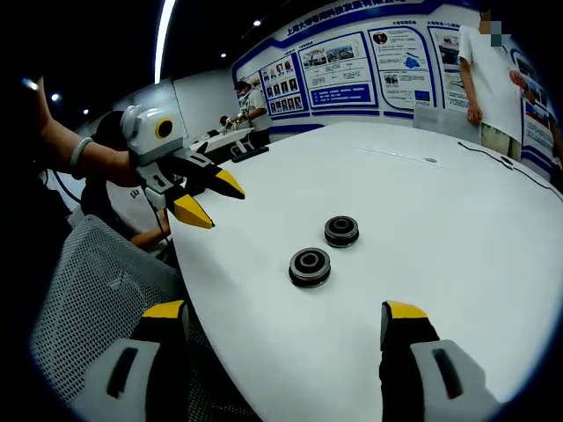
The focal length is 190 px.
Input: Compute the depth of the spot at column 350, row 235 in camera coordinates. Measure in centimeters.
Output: I'd estimate 20.4 cm.
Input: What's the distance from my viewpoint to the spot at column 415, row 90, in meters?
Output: The camera is 1.259 m from the spot at column 415, row 90.
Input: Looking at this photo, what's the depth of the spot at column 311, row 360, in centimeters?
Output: I'd estimate 11.5 cm.
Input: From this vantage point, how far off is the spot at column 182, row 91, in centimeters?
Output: Maybe 306.5 cm.
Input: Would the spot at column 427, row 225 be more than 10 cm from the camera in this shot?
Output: Yes.
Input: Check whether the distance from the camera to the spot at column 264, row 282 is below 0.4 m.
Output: Yes.
